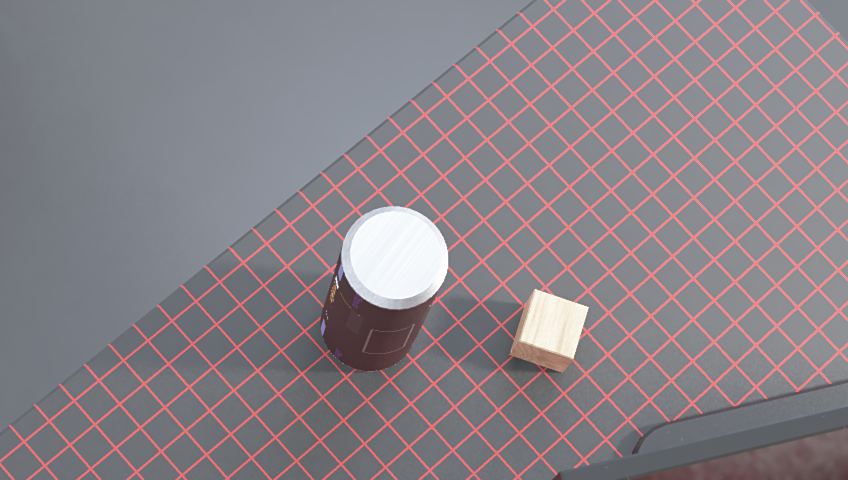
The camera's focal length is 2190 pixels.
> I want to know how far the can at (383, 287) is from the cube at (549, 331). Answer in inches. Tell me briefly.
I'd say 5.7 in.
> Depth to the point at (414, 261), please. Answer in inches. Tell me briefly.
Roughly 42.4 in from the viewpoint.
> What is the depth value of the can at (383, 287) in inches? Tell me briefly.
About 42.1 in from the camera.
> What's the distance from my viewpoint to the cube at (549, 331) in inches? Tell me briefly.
That's 46.6 in.
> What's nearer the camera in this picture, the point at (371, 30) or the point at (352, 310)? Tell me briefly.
The point at (352, 310).
